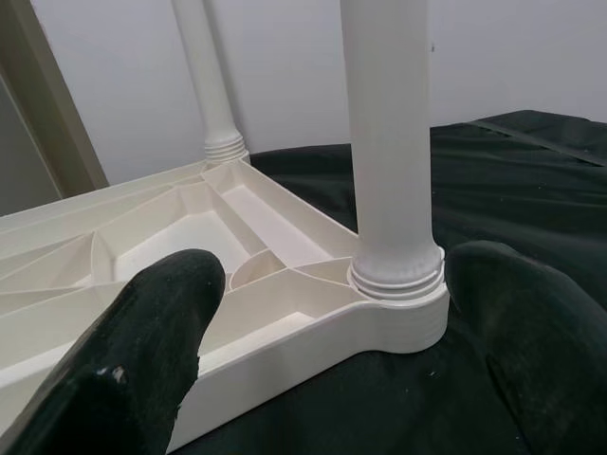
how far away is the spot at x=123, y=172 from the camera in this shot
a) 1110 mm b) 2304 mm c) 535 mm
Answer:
c) 535 mm
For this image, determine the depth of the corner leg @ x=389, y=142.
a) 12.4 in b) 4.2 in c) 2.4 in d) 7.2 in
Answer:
d) 7.2 in
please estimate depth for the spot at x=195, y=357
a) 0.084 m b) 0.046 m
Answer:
a) 0.084 m
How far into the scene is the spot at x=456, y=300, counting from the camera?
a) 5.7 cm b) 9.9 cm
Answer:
b) 9.9 cm
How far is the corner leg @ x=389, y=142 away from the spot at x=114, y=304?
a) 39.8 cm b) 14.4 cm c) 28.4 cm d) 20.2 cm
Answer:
b) 14.4 cm
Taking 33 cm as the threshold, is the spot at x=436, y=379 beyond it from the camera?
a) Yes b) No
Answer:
b) No
